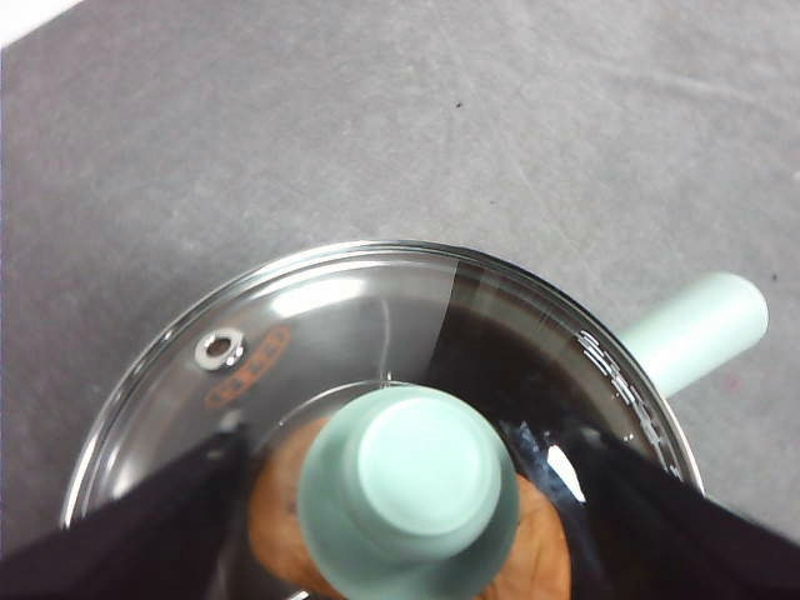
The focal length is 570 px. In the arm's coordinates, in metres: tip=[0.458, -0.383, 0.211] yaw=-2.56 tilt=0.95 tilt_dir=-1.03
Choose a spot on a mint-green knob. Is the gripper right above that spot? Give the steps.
Mint-green knob: pixel (420, 470)
Spot straight below the gripper: (413, 437)
Gap right in the picture ≈ 0.000 m
Gap up in the picture ≈ -0.012 m
Picture right, in the arm's axes = (cos(yaw), sin(yaw)) = (cos(-2.56), sin(-2.56)) = (-0.836, -0.549)
Picture up, in the arm's axes = (-sin(yaw), cos(yaw)) = (0.549, -0.836)
Move = gap right × picture right + gap up × picture up = 0.000 × (-0.836, -0.549) + (-0.012) × (0.549, -0.836) = (-0.007, 0.010) m
New position = tip + move = (0.458, -0.383) + (-0.007, 0.010) = (0.451, -0.373) m
Length of the move = √((-0.007)² + 0.010²) = 0.012 m
Lined up (within 0.02 m)? 0.012 < 0.02, so yes
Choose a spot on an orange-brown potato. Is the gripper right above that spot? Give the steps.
Orange-brown potato: pixel (536, 550)
Spot straight below the gripper: (413, 437)
Gap right in the picture ≈ 0.034 m
Gap up in the picture ≈ -0.016 m
Picture right, in the arm's axes = (cos(yaw), sin(yaw)) = (cos(-2.56), sin(-2.56)) = (-0.836, -0.549)
Picture up, in the arm's axes = (-sin(yaw), cos(yaw)) = (0.549, -0.836)
Move = gap right × picture right + gap up × picture up = 0.034 × (-0.836, -0.549) + (-0.016) × (0.549, -0.836) = (-0.037, -0.005) m
New position = tip + move = (0.458, -0.383) + (-0.037, -0.005) = (0.421, -0.388) m
Length of the move = √((-0.037)² + (-0.005)²) = 0.037 m
Lined up (within 0.02 m)? 0.037 ≥ 0.02, so no
